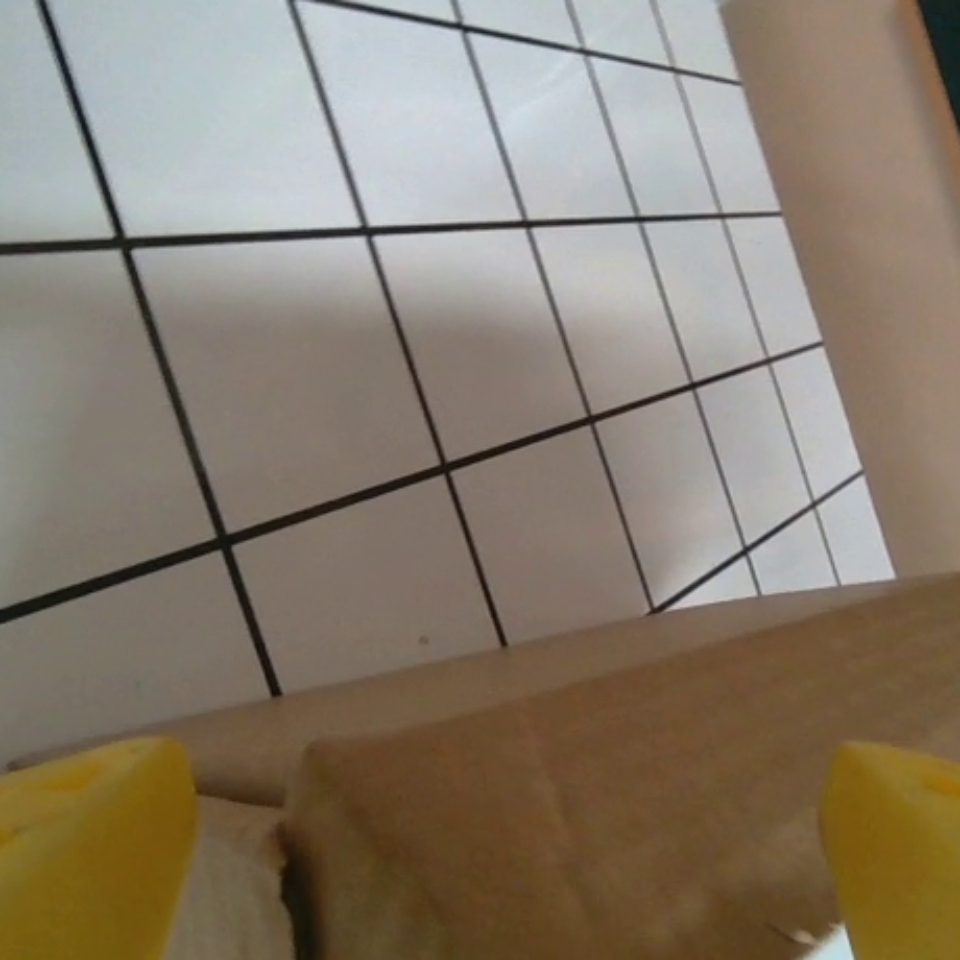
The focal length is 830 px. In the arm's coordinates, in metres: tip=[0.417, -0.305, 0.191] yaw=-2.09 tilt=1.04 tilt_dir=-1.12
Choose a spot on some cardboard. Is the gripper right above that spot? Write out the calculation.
Cardboard: at (612, 825)
Spot straight below the gripper: (459, 779)
Gap right in the picture ≈ 0.018 m
Gap up in the picture ≈ -0.006 m
Picture right, in the arm's axes = (cos(yaw), sin(yaw)) = (cos(-2.09), sin(-2.09)) = (-0.496, -0.868)
Picture up, in the arm's axes = (-sin(yaw), cos(yaw)) = (0.868, -0.496)
Move = gap right · picture right + gap up · picture up = 0.018 · (-0.496, -0.868) + (-0.006) · (0.868, -0.496) = (-0.014, -0.013) m
Goal = tip + move = (0.417, -0.305) + (-0.014, -0.013) = (0.403, -0.318) m
Distance to move = √((-0.014)² + (-0.013)²) = 0.019 m
Lined up (within 0.02 m)? 0.019 < 0.02, so yes
